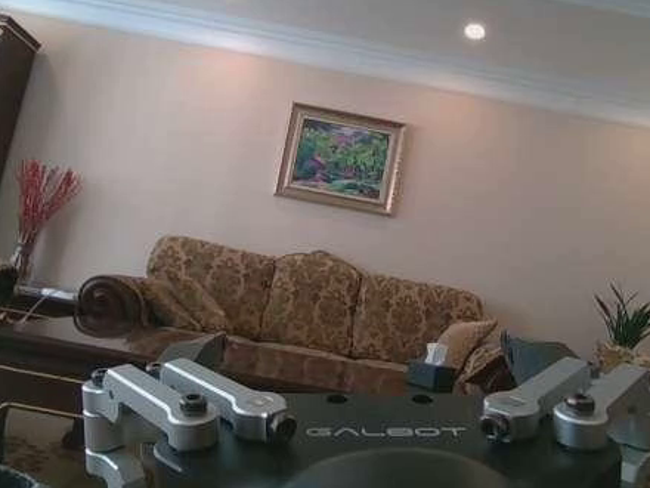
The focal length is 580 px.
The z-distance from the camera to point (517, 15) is 317 cm.
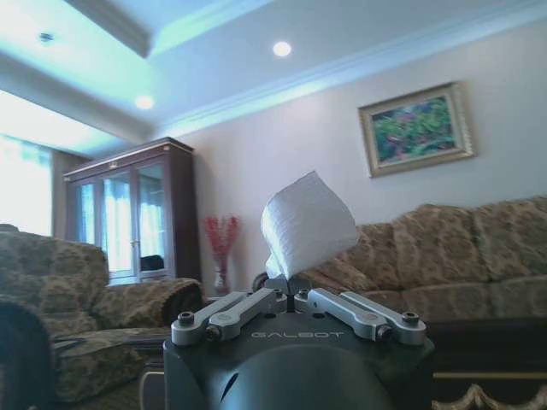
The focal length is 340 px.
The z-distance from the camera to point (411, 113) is 274 cm.
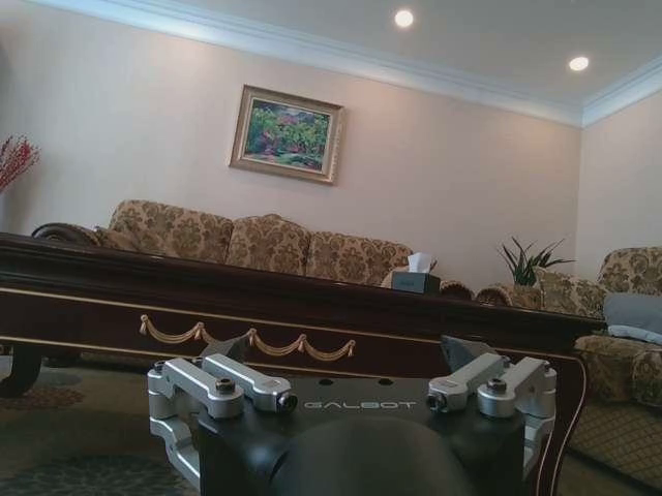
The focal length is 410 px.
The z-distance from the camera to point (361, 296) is 87 cm.
